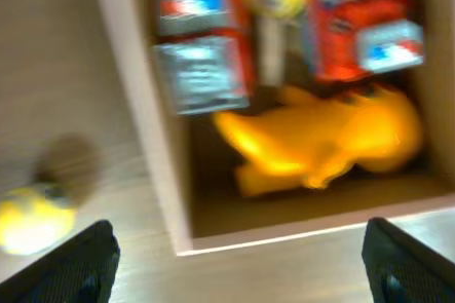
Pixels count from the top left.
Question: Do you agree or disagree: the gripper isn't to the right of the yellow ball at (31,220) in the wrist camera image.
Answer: disagree

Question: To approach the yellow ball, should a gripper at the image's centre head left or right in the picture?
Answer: left

